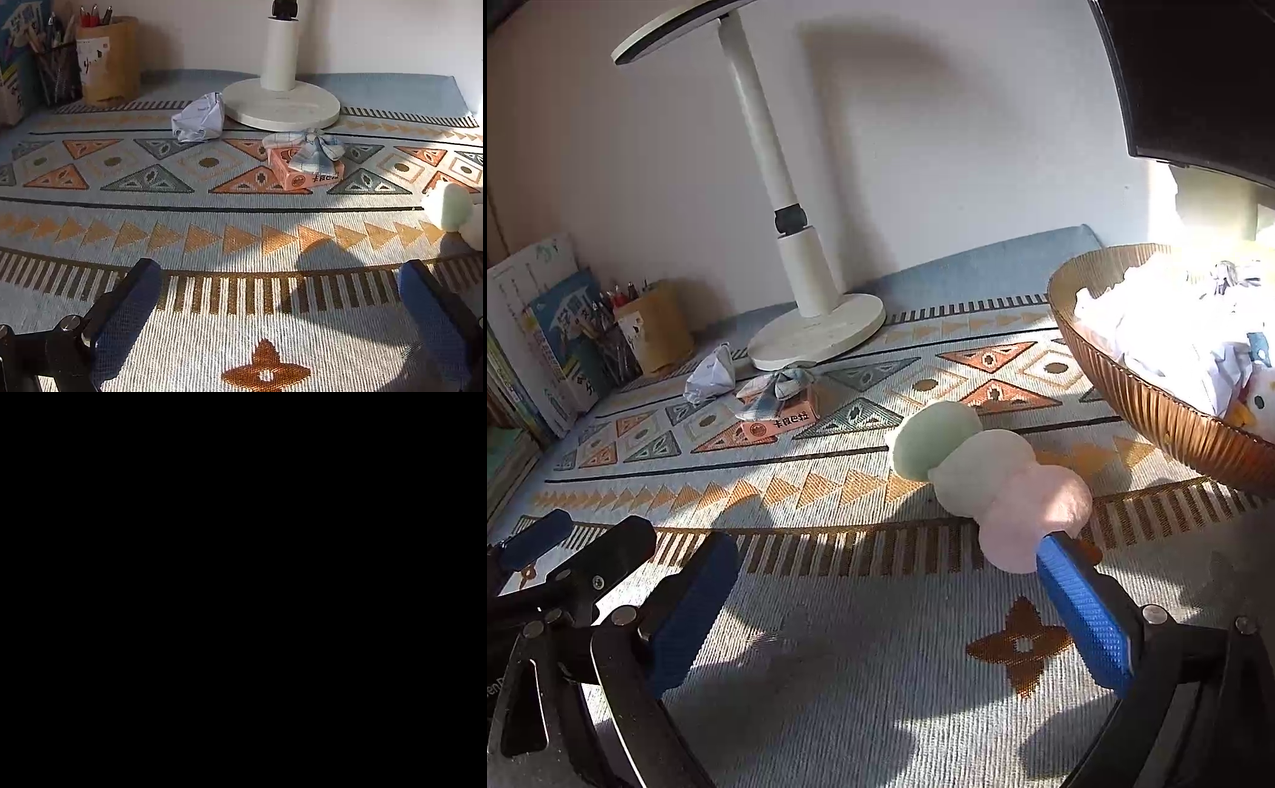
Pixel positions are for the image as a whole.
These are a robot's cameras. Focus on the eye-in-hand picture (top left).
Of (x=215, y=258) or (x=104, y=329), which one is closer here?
(x=104, y=329)

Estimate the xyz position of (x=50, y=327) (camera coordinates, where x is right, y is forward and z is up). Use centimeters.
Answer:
(-12.1, 14.0, -8.2)

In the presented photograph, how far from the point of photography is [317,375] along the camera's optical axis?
0.129m

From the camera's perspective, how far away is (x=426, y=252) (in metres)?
0.188

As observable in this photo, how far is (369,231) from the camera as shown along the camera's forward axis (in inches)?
8.16

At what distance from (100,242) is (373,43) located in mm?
466

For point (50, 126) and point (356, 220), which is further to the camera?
point (50, 126)

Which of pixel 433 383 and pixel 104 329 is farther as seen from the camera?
pixel 433 383

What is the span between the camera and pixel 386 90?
413 mm

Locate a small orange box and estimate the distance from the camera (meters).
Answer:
(290, 177), 0.235 meters

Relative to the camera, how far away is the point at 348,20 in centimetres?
37.3

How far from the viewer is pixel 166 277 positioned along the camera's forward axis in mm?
177

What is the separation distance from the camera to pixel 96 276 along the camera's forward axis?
0.569ft

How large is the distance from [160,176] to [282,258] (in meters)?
0.133

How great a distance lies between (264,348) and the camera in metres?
0.142

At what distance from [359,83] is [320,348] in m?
0.416

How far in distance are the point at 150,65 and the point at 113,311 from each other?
0.450 m

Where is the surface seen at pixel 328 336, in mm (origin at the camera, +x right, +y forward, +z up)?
(46, 146, -81)
